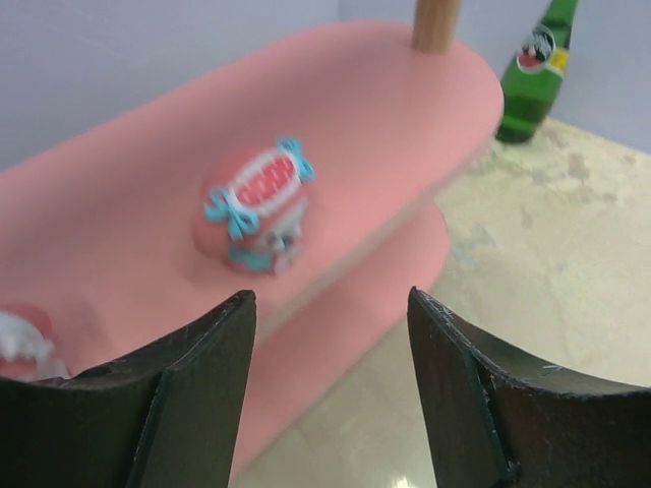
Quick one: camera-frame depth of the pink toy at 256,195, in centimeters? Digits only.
14.4
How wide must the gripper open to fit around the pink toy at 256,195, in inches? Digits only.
1.5
